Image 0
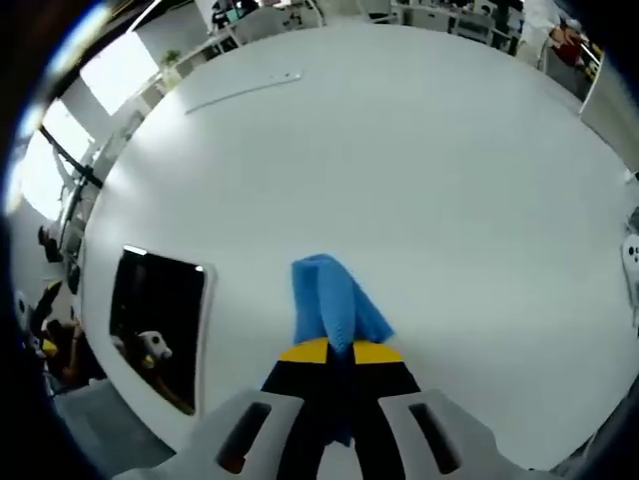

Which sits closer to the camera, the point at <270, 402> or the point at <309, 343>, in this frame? The point at <270, 402>.
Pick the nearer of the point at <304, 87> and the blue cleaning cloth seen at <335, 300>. The blue cleaning cloth seen at <335, 300>.
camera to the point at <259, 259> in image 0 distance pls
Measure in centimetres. 17.0 centimeters.
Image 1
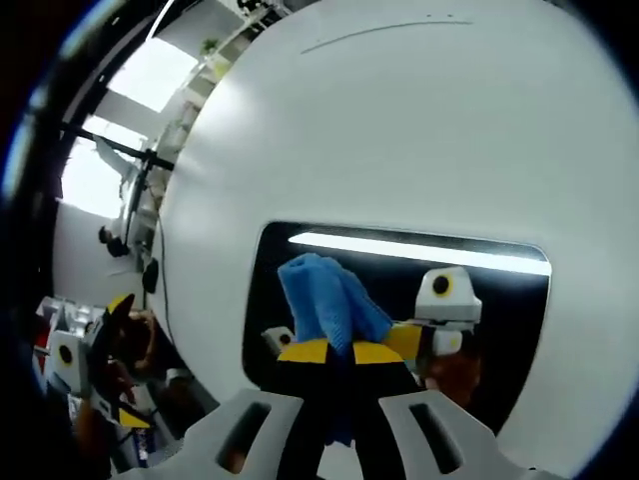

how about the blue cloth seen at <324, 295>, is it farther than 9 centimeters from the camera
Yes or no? Yes.
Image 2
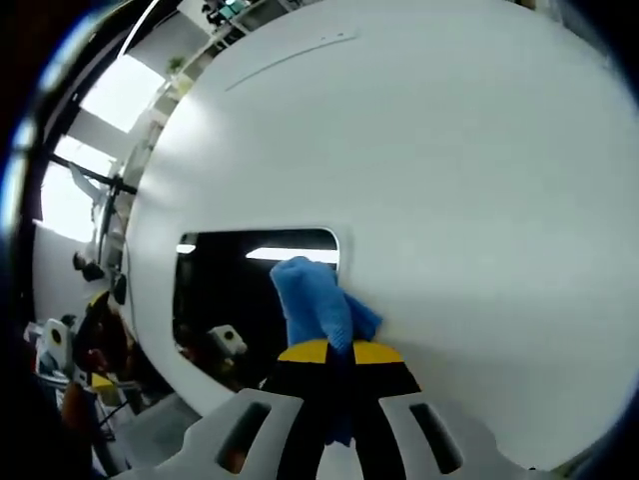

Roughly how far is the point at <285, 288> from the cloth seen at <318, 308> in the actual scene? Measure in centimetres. 2.3 centimeters.
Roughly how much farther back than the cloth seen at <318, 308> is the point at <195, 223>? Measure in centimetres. 11.9 centimeters.
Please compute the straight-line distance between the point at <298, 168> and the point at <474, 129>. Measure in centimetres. 16.1 centimeters.
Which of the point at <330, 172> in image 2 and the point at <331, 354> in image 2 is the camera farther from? The point at <330, 172> in image 2.
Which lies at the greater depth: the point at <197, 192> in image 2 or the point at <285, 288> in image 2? The point at <197, 192> in image 2.
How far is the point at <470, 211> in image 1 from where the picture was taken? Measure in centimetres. 11.2 centimeters.
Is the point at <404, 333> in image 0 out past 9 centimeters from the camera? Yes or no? Yes.
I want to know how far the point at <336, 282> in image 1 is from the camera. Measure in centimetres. 12.0 centimeters.
